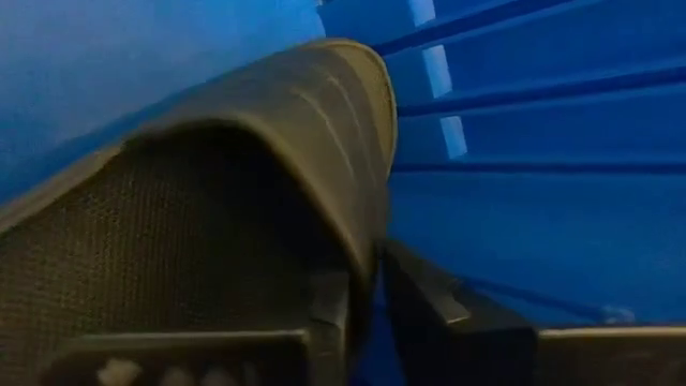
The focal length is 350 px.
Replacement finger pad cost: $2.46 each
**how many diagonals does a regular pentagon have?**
Five diagonals

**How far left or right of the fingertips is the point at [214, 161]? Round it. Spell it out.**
Six centimetres to the left

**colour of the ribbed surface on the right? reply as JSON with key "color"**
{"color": "blue"}

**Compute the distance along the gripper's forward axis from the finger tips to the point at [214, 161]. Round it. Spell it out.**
Two centimetres

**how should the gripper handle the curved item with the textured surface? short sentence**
Pinch it by its rim with moderate force and lift slowly.

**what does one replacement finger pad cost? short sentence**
One replacement finger pad costs $2.46.

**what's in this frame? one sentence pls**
A blurry close-up of a dark, curved item with a textured surface and a paler rim, against glossy blue ribbed surfaces, with dark gripper fingers along the bottom.

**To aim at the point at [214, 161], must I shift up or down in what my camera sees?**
Up

